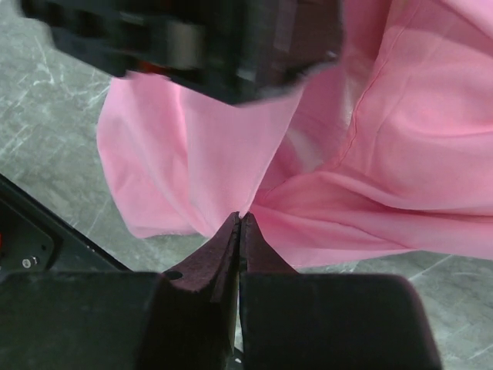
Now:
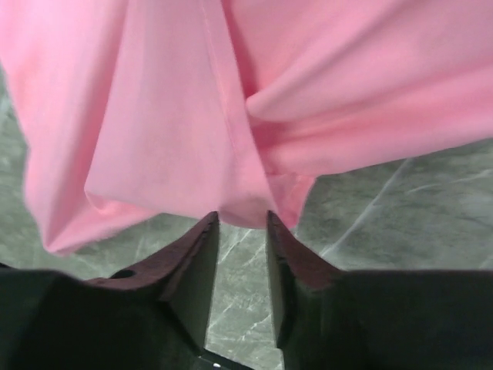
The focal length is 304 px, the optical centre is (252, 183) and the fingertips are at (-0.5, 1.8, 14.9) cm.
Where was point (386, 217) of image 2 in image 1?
[428, 287]
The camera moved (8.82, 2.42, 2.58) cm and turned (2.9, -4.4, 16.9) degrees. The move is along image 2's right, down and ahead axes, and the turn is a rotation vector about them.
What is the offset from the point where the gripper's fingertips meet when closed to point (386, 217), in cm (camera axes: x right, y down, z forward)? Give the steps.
Match in image 1: (428, 287)
Lens distortion: small
With the camera's turn undone = (428, 287) rotated by (-2.9, 4.4, -16.9) degrees = (491, 247)
Shift in x = 491 - 386 = 105 px
Pixels from centre = 491 - 252 = 239 px
Depth = (focal length * move right - pixels from centre * move ahead) / shift = (304 * 8.82 - 239 * 2.58) / 105 = (2681.28 - 616.62) / 105 = 2064.66 / 105 = 19.7 cm
Right of the camera = (x - centre x) * depth / focal length = (386 - 252) * 19.7 / 304 = 8.7 cm
Down from the camera = (y - centre y) * depth / focal length = (217 - 183) * 19.7 / 304 = 2.2 cm
From the fingertips = (right, down, depth) - fingertips = (8.7, 2.2, 19.7) - (-0.5, 1.8, 14.9) = (9.2, 0.4, 4.8) cm
Would closing now pinch that exact spot? no
